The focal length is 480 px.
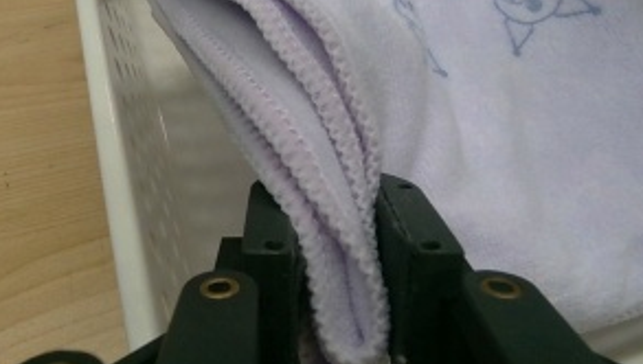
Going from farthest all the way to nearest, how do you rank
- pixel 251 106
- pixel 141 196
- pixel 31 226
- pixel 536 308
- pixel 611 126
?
1. pixel 31 226
2. pixel 611 126
3. pixel 141 196
4. pixel 251 106
5. pixel 536 308

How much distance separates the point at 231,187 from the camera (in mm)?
199

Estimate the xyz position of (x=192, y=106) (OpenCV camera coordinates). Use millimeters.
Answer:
(-61, -36, 220)

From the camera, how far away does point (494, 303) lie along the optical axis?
0.227ft

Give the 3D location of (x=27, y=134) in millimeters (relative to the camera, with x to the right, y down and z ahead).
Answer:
(-135, -22, 207)

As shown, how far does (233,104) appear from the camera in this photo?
9.3 centimetres

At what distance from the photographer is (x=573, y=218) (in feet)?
0.450

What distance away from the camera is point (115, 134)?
11.2cm

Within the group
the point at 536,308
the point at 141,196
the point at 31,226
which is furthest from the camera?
the point at 31,226

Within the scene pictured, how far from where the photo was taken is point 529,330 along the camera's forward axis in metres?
0.064

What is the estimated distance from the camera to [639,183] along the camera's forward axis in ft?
0.468

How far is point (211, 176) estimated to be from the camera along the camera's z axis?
0.201 meters

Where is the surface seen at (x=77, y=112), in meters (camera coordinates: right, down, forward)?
(-0.115, -0.033, 0.215)

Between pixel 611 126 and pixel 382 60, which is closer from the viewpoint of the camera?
pixel 382 60

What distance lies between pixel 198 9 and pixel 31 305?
134 millimetres

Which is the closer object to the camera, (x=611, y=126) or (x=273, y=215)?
(x=273, y=215)

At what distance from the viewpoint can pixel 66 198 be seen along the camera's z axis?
0.629 feet

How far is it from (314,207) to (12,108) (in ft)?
0.643

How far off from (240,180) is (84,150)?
0.238ft

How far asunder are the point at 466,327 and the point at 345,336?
2.4 centimetres

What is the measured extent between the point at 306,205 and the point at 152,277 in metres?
0.040

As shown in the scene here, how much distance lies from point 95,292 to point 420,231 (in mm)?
140

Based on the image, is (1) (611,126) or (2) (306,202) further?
(1) (611,126)
